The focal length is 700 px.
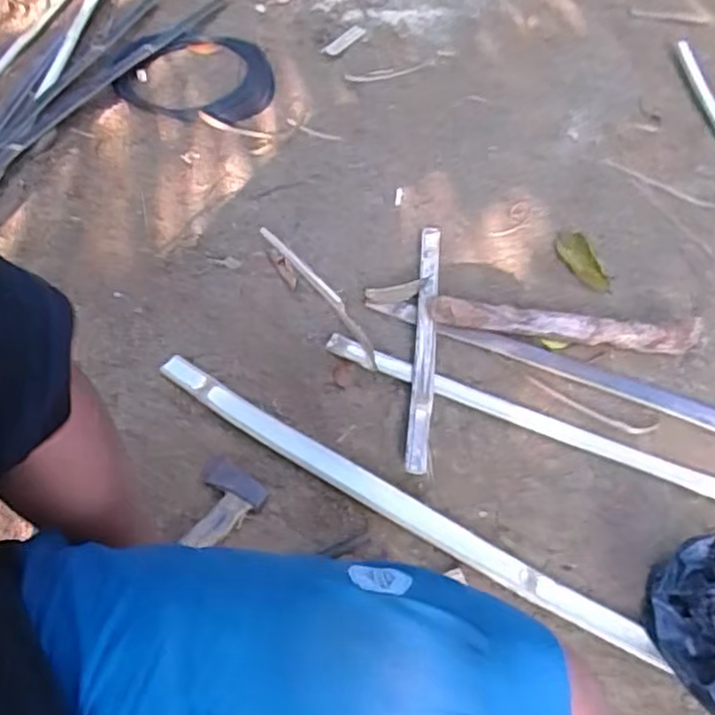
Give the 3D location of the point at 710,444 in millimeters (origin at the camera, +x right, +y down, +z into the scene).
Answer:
(478, 125, 1046)

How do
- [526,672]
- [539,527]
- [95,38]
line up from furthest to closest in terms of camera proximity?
[95,38] > [539,527] > [526,672]

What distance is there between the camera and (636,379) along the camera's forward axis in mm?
1103

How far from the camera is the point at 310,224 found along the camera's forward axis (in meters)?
1.249

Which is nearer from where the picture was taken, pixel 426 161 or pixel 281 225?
pixel 281 225

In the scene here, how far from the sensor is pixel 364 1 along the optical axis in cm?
168.3

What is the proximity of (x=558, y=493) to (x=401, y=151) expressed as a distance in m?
0.734

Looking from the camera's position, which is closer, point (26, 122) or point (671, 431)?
point (671, 431)

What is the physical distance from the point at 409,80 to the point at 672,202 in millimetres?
572

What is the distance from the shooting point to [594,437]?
103.5 cm

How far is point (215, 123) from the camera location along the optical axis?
137.7 centimetres

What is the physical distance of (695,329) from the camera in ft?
3.705

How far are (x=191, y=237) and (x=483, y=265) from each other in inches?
19.47

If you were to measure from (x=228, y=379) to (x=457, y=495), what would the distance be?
14.13 inches

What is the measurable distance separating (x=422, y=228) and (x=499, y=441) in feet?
1.391

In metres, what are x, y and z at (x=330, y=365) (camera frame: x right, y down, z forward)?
(-0.044, 0.014, 1.052)

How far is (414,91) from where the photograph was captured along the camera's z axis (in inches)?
60.19

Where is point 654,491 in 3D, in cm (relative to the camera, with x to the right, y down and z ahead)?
(38.7, 18.2, 98.7)

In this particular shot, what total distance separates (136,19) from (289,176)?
2.187 ft

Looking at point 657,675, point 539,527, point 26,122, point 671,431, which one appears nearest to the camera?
point 657,675

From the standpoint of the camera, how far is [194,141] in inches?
53.14

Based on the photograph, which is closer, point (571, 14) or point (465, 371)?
point (465, 371)

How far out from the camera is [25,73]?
141.0cm
